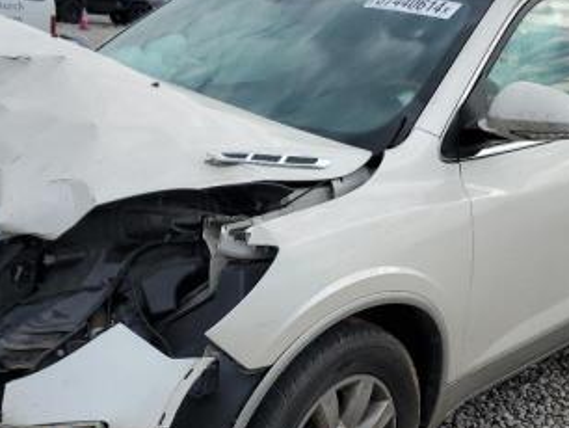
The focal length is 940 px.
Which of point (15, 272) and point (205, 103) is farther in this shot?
point (205, 103)

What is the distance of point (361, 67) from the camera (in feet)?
10.5

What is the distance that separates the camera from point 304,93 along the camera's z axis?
319cm

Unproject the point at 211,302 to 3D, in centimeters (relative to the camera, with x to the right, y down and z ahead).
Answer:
(-19, 23, 239)

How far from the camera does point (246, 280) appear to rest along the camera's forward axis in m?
2.39

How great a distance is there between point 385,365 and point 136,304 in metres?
0.76

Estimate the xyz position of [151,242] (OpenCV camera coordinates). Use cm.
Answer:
(-37, 8, 258)

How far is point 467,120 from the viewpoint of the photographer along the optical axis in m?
3.00

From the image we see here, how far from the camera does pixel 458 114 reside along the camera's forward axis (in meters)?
2.98

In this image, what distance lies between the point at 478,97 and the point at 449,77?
122 millimetres

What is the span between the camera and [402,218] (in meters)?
2.73

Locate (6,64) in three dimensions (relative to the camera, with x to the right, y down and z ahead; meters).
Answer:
(-0.89, -0.48, 3.02)

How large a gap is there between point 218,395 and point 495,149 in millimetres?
1326

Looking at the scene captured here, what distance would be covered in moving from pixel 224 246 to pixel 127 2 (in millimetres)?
28095

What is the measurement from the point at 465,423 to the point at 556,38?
1.58 m

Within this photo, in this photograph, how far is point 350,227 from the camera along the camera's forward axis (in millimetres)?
2577

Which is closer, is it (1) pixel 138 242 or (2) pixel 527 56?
(1) pixel 138 242

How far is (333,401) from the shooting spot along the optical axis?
258 cm

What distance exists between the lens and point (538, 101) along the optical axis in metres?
2.90

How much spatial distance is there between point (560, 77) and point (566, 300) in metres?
0.82
